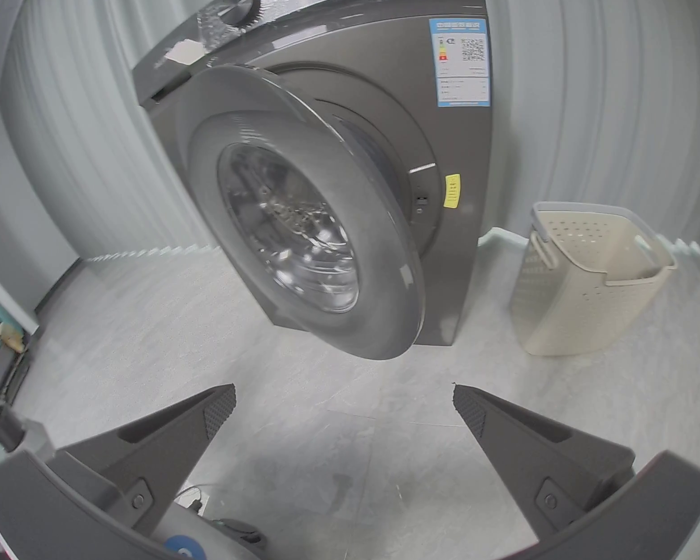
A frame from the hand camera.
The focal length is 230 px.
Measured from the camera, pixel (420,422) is 0.52 m away.
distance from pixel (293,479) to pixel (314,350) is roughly 0.38 m
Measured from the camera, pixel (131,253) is 1.63 m away.
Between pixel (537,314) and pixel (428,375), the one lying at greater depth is pixel (428,375).
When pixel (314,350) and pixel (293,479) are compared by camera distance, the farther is pixel (314,350).
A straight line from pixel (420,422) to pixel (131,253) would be 2.54 m long.
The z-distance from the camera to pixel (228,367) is 0.72 m.
